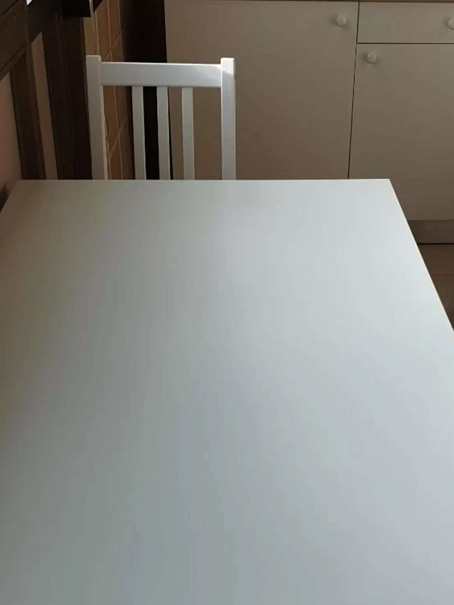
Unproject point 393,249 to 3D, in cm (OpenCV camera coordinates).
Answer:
(30, -10, 166)

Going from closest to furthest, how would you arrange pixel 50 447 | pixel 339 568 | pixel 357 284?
1. pixel 339 568
2. pixel 50 447
3. pixel 357 284

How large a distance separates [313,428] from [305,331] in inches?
9.9

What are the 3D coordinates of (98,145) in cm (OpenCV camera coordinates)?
(-29, -36, 218)

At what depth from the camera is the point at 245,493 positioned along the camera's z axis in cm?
107

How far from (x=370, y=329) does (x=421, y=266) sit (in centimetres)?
25

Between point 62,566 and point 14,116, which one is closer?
point 62,566

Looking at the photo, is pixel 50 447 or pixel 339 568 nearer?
pixel 339 568

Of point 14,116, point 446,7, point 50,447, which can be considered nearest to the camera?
point 50,447

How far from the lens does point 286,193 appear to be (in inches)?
75.2

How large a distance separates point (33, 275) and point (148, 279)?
0.63 ft

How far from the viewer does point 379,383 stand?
127 cm

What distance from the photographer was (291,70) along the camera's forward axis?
3061 mm

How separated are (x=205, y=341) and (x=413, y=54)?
1.97 meters

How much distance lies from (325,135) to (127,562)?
239 centimetres

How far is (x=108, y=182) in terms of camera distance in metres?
1.97

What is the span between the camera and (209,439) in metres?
1.16

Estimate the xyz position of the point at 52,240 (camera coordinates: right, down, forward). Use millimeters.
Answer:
(-316, -112, 1708)

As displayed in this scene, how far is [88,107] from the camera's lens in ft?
7.20

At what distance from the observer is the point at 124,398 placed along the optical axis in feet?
4.09

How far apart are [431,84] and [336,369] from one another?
79.2 inches

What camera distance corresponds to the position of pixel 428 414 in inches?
47.5

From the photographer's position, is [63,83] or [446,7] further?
[446,7]
